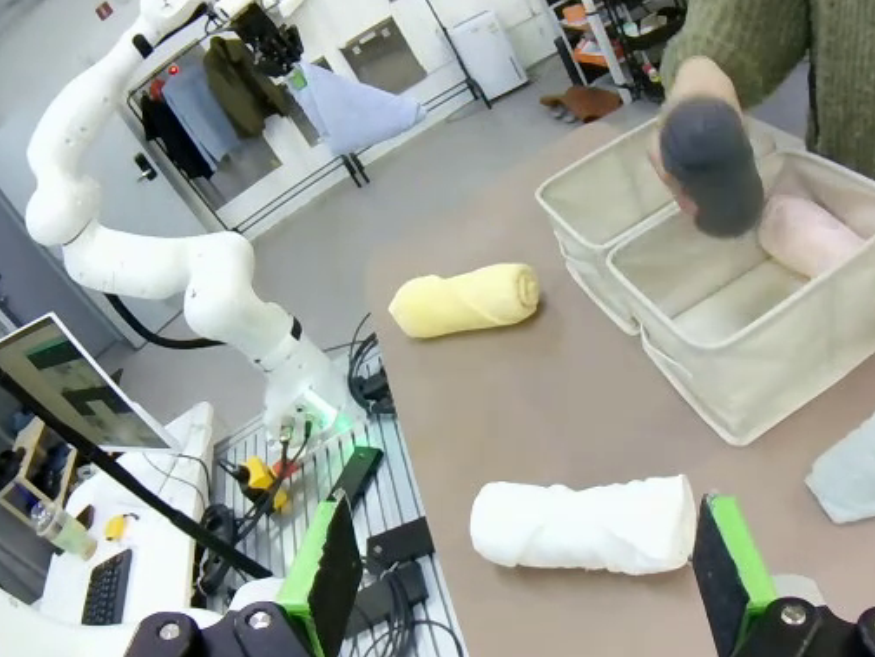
[request] How wide is the yellow roll seen at [495, 296] from the gripper's point of view? I need it in millimetres.
[reply] 78 millimetres
[request] What distance is the monitor seen at [44, 357] from the camera at? I need it in millimetres.
[reply] 944 millimetres
[request] What's the 3D distance the yellow roll seen at [495, 296] to the white roll seen at [634, 527]? I need it in millimetres.
[reply] 438 millimetres
